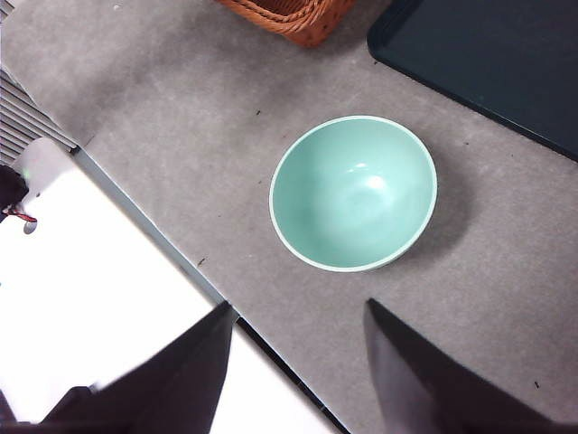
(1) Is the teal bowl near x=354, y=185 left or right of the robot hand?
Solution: right
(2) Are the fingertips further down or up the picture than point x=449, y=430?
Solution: up
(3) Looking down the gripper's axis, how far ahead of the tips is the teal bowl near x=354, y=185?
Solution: 8.7 in
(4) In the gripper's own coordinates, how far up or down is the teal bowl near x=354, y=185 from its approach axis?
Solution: down: 1.1 in
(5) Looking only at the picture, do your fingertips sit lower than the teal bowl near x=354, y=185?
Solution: yes
